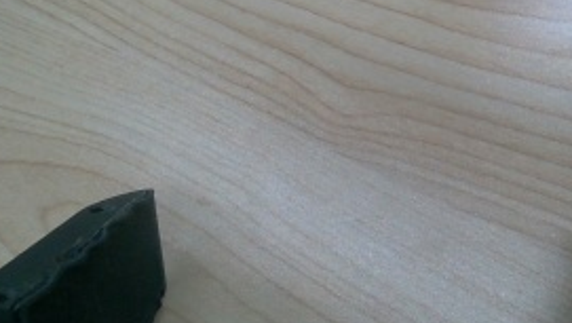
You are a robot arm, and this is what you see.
> The spot at <138, 262> — depth?
7.9 cm
> What's the depth of the spot at <418, 127> in this frame?
11.0 cm
> How big is the depth gap between the spot at <182, 81> and the spot at <68, 254>?
5.9 cm
> I'd like the distance from the camera to the spot at <288, 74>.
12.3 cm
> Estimate the distance from the camera to the spot at <315, 125>.
11.4 cm
